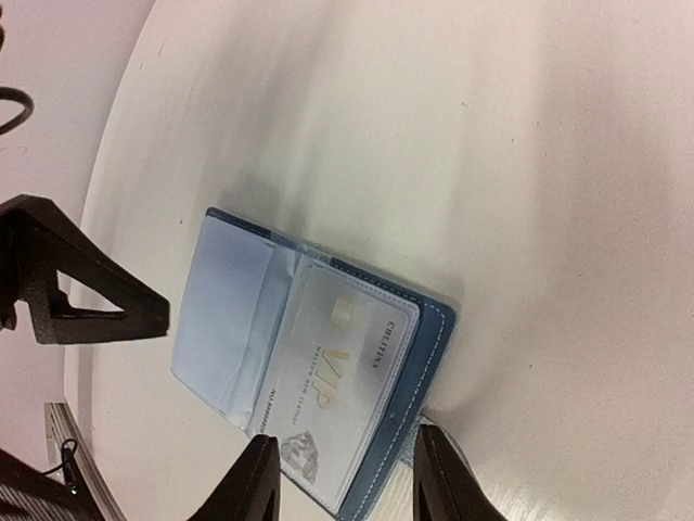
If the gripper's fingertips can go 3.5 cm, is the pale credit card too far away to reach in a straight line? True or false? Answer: True
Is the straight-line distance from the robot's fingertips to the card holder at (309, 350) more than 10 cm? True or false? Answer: False
